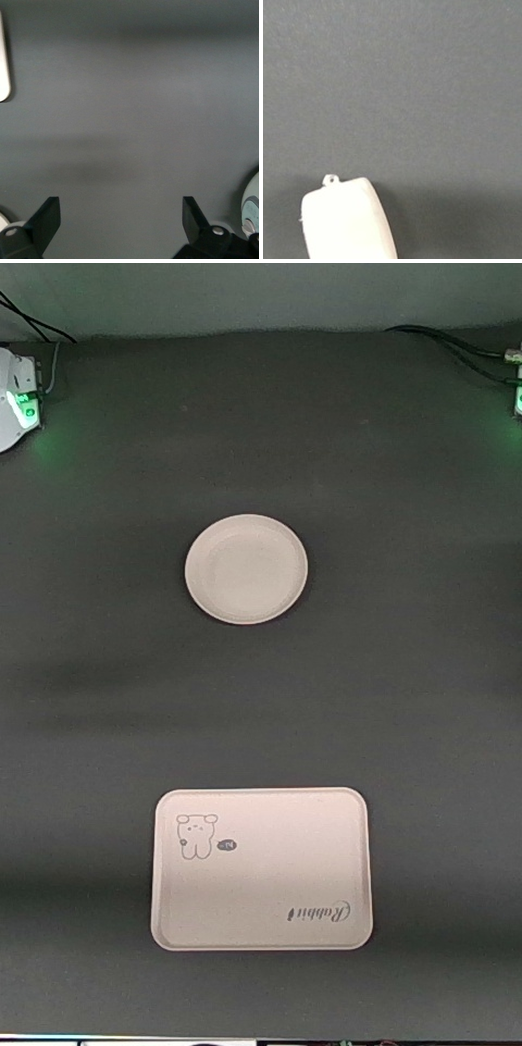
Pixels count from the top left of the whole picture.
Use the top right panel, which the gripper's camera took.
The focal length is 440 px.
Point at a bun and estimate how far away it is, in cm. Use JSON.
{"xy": [353, 251], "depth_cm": 18.5}
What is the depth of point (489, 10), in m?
0.21
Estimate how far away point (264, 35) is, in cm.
21.0
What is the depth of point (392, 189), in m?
0.22
